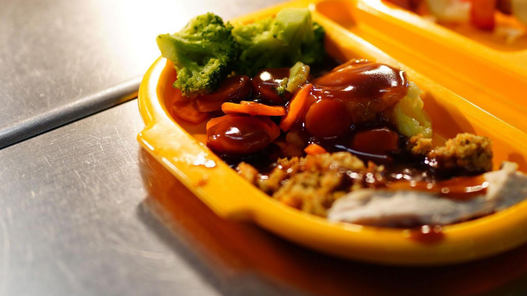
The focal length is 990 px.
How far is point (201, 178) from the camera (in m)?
0.471
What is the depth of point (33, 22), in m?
0.713
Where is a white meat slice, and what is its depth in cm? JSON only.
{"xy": [433, 204], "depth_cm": 45.3}
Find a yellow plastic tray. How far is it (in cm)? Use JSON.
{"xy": [463, 101], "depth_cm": 54.4}
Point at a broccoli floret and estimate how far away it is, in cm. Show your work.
Pixel: (280, 41)
Edges: (241, 50), (323, 31)
Size in the image = √((323 - 241)² + (50 - 31)²) = 84 px
Physical size ≈ 4.9 cm
Distance from the camera = focal length × physical size / size in the image = 990 × 4.9 / 84 = 57.8 cm
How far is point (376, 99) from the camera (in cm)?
52.1
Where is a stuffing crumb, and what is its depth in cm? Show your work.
Pixel: (315, 180)
Edges: (260, 187), (379, 166)
Size in the image = √((379 - 260)² + (187 - 166)²) = 121 px
Physical size ≈ 5.8 cm
Distance from the camera = focal length × physical size / size in the image = 990 × 5.8 / 121 = 47.5 cm
